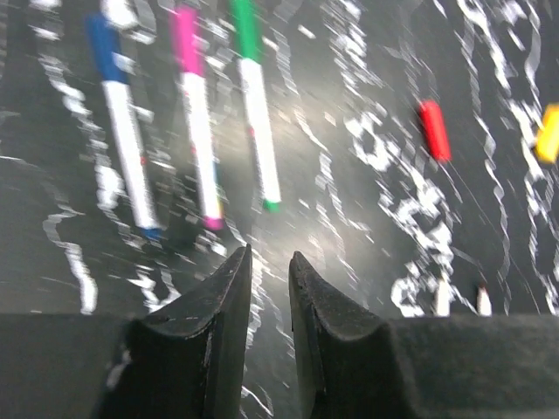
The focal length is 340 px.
Is pixel (462, 223) set back farther from the camera than pixel (130, 126)? (yes/no)
Answer:
Yes.
Say the depth of pixel (84, 30). A rough figure will do.
Answer:
21 centimetres.
does pixel (54, 87) sit further than 10 centimetres away from the lens
(yes/no)
Answer:
Yes.
Q: distance between pixel (54, 87) and pixel (244, 68)? A rough figure will do.
Answer:
12 centimetres.
From the camera, how far is pixel (244, 68)? A rough figure will do.
Answer:
22 centimetres.
what depth is pixel (249, 125) at
A rough figure will do.
Answer:
23 centimetres.
